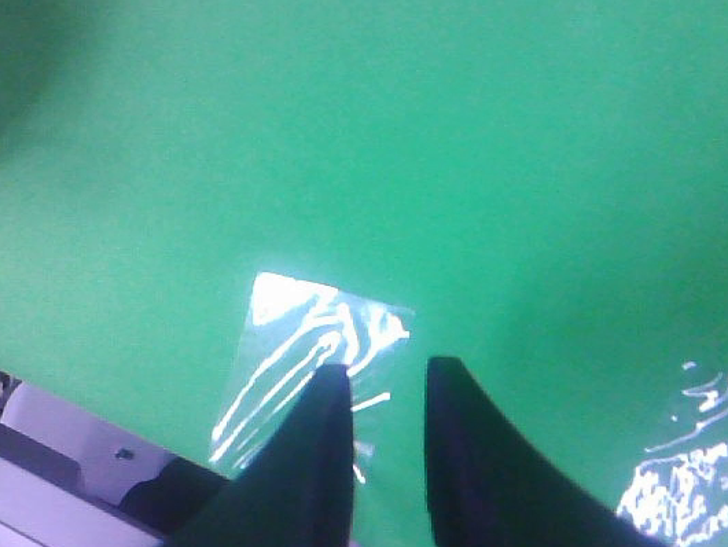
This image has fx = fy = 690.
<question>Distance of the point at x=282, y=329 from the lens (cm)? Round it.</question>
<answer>Around 24 cm.</answer>
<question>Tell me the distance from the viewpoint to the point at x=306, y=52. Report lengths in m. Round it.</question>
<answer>I'd say 0.23 m.</answer>
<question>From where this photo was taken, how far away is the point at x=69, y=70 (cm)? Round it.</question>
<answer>I'd say 25 cm.</answer>
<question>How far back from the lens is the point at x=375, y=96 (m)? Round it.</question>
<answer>The point at x=375, y=96 sits about 0.23 m away.</answer>
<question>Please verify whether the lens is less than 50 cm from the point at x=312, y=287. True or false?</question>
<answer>True.</answer>
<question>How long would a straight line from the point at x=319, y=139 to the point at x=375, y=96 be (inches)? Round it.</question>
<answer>Estimated: 1 in.</answer>
